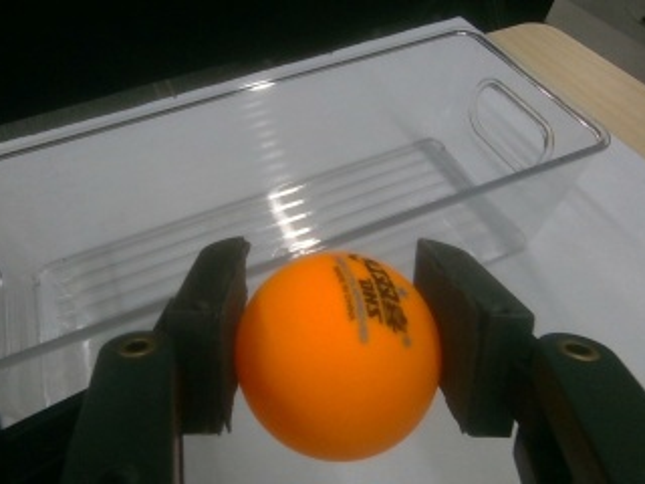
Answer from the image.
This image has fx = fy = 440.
In this picture, how far from the camera is the surface at <7, 160>, in m?
0.171 m

Is it the case that the surface at <543, 301> lies farther from the camera than the surface at <464, 119>?
No

How far is the surface at <359, 130> from me, looking through this camera, in m?
0.262 m

The surface at <117, 136> vs the surface at <492, 430>: is the first one nearer the camera?
No

